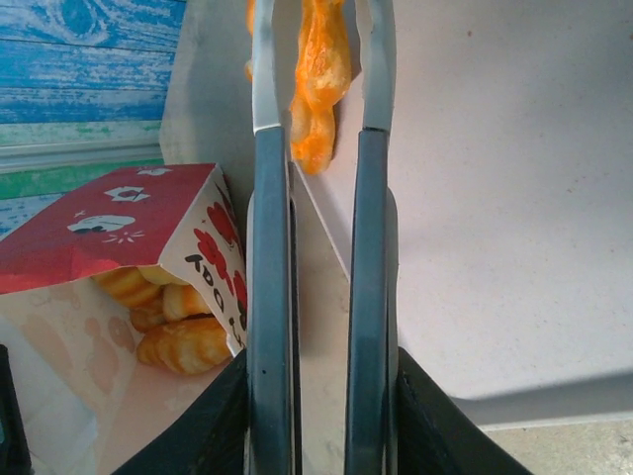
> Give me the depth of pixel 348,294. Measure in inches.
~10.4in
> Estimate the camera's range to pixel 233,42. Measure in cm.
~34.6cm
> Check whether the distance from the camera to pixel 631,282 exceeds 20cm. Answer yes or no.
no
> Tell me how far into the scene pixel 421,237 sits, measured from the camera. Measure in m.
~0.191m
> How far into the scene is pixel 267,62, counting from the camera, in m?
~0.089m
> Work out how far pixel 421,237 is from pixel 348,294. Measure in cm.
~8.8cm
